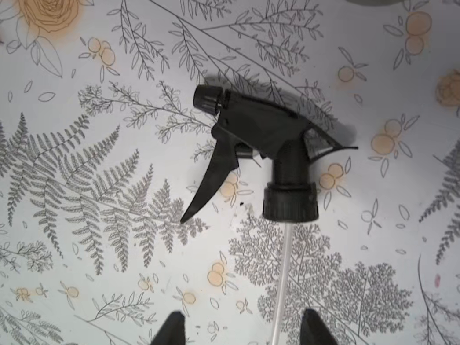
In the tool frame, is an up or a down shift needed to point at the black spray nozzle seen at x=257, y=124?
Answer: up
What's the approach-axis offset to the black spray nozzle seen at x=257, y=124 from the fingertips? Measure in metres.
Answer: 0.089
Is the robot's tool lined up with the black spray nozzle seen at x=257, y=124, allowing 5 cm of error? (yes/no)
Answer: yes
